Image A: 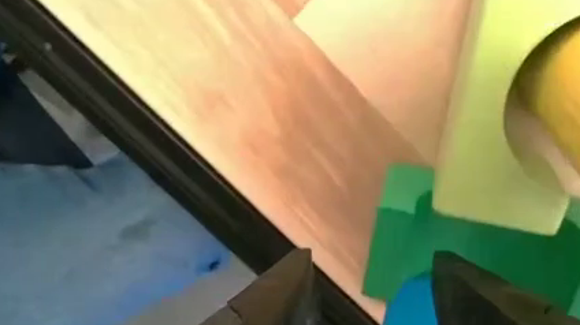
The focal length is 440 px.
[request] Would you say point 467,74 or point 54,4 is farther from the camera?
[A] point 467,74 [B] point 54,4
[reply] B
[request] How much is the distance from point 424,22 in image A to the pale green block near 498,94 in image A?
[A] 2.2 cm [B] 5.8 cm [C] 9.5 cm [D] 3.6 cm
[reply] D
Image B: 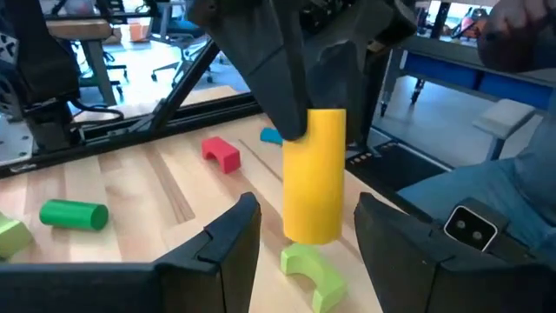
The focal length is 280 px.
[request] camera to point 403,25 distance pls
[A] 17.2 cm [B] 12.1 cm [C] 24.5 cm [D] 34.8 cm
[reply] A
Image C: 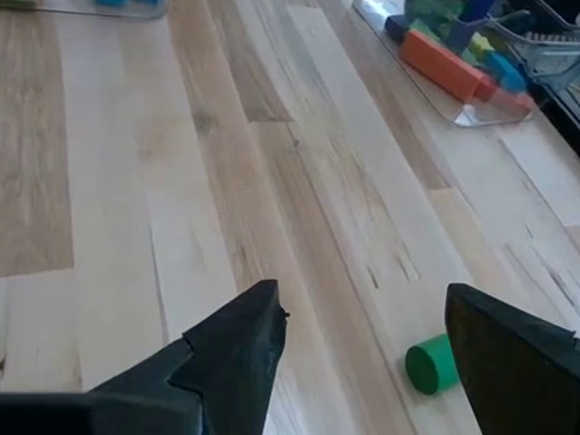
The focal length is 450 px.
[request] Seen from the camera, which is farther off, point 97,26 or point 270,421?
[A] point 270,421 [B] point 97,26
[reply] B
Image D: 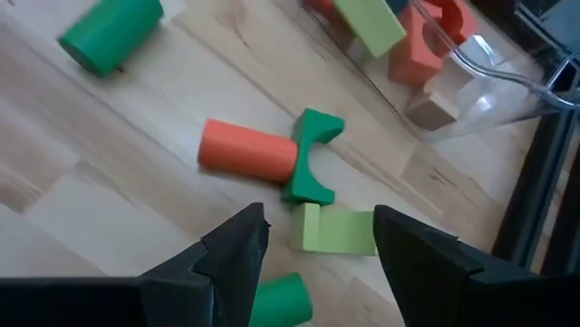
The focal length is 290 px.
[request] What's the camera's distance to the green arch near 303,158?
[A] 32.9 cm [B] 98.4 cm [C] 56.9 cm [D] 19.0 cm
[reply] D
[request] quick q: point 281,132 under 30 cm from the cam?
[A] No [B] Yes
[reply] B
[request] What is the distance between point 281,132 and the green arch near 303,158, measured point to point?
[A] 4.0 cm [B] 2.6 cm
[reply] A
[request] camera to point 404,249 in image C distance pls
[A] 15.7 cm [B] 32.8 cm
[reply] B
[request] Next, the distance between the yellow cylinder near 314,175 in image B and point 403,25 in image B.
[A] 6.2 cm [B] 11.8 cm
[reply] B
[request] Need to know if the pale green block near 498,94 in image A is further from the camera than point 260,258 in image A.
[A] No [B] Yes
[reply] A
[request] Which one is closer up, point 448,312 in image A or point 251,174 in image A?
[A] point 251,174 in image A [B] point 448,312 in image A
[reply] B
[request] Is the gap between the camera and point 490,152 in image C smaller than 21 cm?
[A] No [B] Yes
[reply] A
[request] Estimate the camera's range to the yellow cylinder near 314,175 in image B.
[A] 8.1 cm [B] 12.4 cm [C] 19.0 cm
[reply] B
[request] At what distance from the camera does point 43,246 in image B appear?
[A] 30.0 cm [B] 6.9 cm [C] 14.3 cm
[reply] A
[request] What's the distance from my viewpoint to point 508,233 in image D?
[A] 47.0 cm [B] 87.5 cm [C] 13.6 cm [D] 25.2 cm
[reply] D
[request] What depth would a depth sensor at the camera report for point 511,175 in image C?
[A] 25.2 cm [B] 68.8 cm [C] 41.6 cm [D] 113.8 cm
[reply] C
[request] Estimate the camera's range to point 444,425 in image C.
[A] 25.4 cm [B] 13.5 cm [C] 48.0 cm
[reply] A
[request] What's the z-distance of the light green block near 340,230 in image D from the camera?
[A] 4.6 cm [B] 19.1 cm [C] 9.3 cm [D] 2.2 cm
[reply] B
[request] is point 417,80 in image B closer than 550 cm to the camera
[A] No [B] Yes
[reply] B
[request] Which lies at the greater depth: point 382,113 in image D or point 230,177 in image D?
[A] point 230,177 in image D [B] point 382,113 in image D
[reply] B
